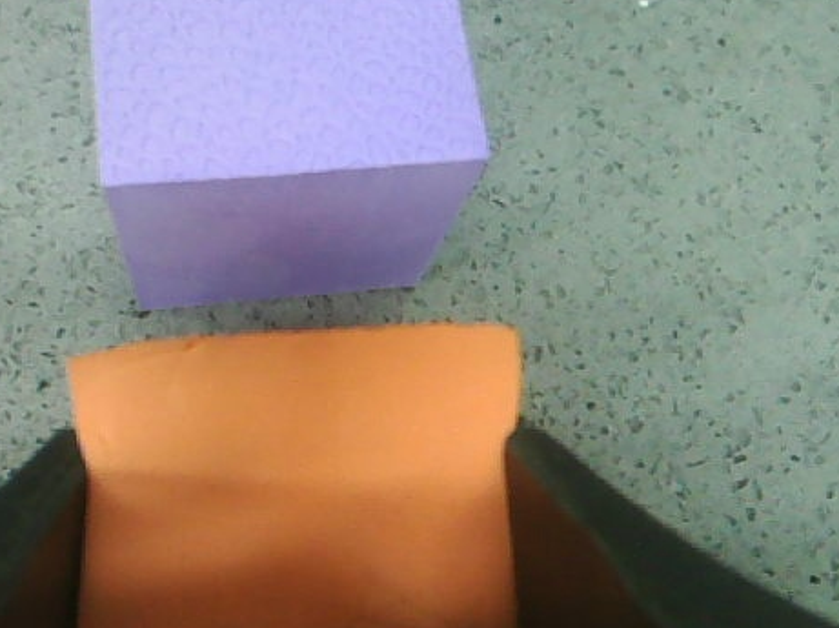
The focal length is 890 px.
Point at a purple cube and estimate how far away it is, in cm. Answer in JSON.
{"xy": [292, 124], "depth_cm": 13.8}
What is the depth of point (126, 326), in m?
0.187
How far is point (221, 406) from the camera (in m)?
0.109
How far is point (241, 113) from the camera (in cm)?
13.8
